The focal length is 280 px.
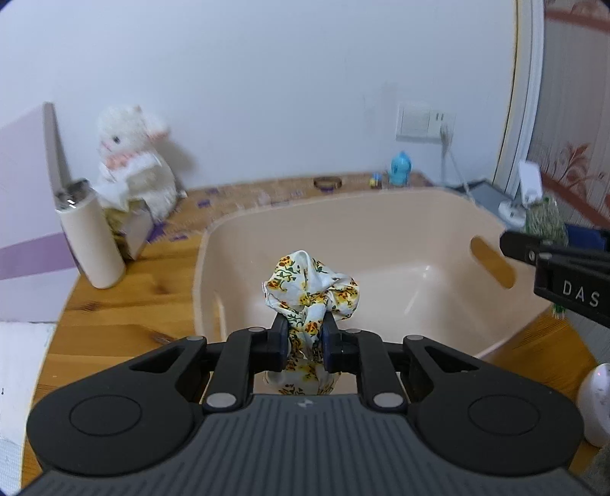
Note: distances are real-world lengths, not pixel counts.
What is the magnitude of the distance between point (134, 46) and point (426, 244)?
0.633 meters

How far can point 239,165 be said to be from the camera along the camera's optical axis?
0.593 m

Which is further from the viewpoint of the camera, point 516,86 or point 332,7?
point 516,86

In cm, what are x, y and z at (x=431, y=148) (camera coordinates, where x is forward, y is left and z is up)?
(66.0, -32.6, 26.2)

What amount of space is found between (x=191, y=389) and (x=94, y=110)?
63.8 cm

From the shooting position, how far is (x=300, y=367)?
0.443ft

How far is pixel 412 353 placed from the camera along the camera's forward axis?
3.32 inches

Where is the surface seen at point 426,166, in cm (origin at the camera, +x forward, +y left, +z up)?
(69.0, -31.8, 22.1)

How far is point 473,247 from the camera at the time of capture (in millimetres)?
304

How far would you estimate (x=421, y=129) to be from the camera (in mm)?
618

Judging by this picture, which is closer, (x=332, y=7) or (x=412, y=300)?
(x=412, y=300)

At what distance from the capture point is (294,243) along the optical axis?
0.310 meters

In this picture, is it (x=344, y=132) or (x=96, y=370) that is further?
(x=344, y=132)

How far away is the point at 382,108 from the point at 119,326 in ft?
2.125

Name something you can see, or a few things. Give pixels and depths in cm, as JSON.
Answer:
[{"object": "beige plastic bin", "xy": [415, 214], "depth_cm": 33.3}, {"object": "white plush toy", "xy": [129, 160], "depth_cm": 41.6}, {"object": "wooden table", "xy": [114, 324], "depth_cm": 29.7}, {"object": "white floral cloth", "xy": [310, 290], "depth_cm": 14.8}, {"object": "cream thermos", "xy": [91, 237], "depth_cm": 30.1}, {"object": "bag", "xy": [544, 221], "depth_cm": 14.5}]

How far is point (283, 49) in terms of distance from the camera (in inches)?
18.07

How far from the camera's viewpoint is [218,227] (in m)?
0.254

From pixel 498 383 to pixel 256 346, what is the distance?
3.29 inches
